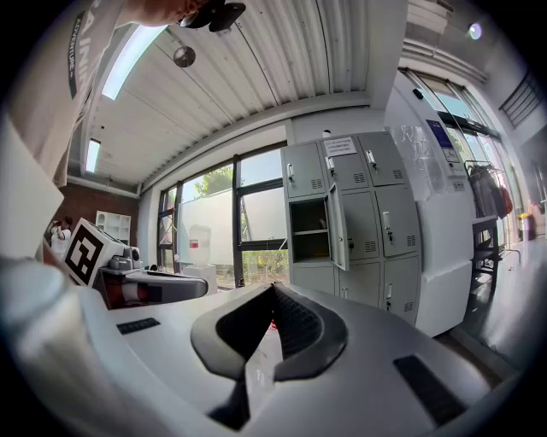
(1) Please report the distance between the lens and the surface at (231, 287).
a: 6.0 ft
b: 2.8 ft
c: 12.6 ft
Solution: a
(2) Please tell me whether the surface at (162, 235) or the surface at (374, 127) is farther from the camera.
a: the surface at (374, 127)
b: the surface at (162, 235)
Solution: b
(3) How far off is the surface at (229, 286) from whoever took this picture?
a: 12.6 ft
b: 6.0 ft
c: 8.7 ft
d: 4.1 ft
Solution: b
